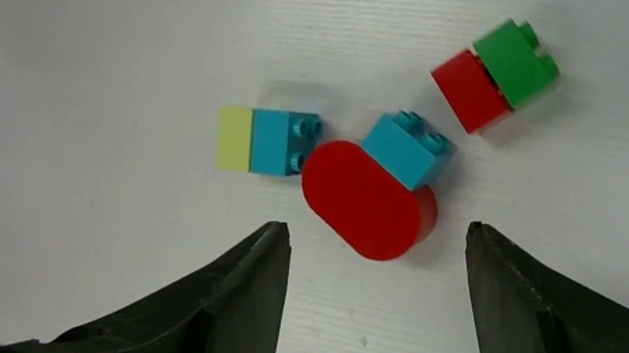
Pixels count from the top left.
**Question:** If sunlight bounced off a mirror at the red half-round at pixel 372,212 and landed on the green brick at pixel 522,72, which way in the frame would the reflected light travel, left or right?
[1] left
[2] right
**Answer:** 2

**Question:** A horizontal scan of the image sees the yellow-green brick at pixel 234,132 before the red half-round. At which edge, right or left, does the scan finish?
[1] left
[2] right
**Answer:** 2

